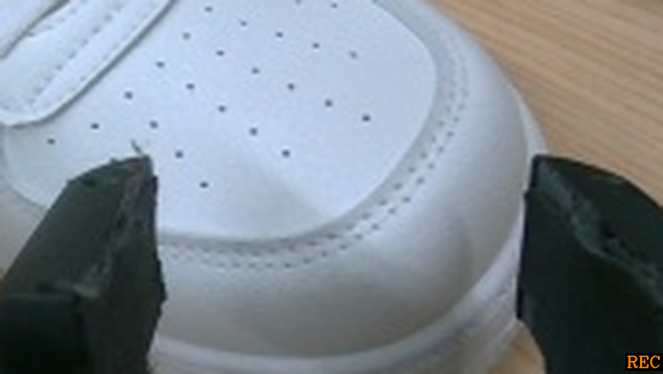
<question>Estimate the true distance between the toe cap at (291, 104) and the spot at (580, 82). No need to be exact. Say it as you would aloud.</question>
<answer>eleven centimetres</answer>
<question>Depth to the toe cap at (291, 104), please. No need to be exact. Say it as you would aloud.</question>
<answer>eleven centimetres</answer>
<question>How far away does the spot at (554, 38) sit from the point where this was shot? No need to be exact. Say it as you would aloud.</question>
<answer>twenty-one centimetres</answer>
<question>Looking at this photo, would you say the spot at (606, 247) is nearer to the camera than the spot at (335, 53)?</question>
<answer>yep</answer>
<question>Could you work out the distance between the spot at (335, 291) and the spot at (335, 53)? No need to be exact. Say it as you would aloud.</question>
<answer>four centimetres</answer>
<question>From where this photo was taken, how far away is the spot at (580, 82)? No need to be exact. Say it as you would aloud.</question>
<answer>twenty centimetres</answer>
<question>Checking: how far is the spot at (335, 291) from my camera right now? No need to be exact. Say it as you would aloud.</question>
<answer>thirteen centimetres</answer>
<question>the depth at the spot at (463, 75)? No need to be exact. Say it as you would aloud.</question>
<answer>twelve centimetres</answer>
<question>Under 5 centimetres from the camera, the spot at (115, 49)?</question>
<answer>nope</answer>
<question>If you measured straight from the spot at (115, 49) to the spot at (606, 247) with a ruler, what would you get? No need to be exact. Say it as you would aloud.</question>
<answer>eight centimetres</answer>
